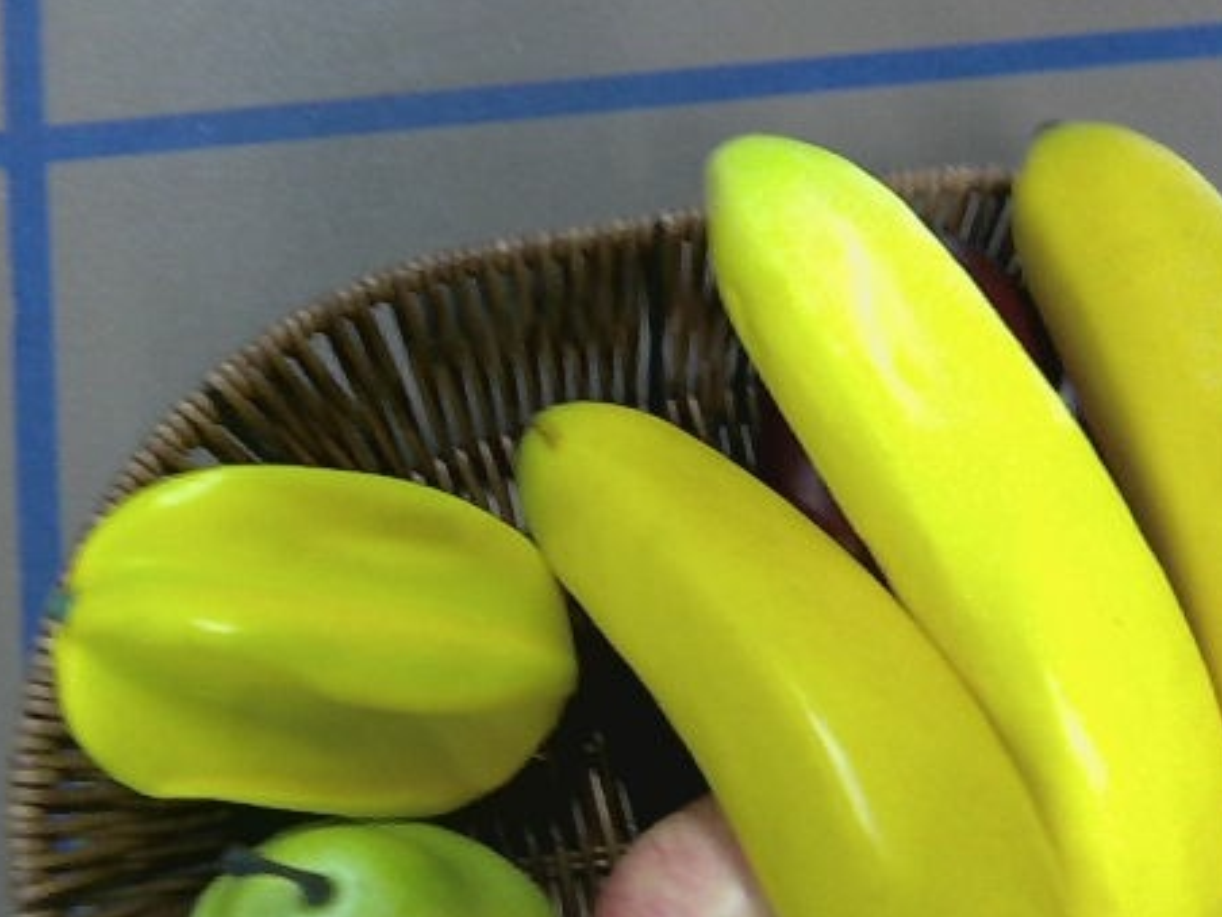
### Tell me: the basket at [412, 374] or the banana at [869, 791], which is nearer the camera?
The banana, I think.

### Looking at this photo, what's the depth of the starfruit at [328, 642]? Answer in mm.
It's 204 millimeters away.

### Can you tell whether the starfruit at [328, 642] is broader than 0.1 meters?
No.

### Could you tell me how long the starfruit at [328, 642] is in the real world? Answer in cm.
My estimate is 8.7 centimeters.

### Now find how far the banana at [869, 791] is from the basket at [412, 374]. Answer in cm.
I'd say 12.9 centimeters.

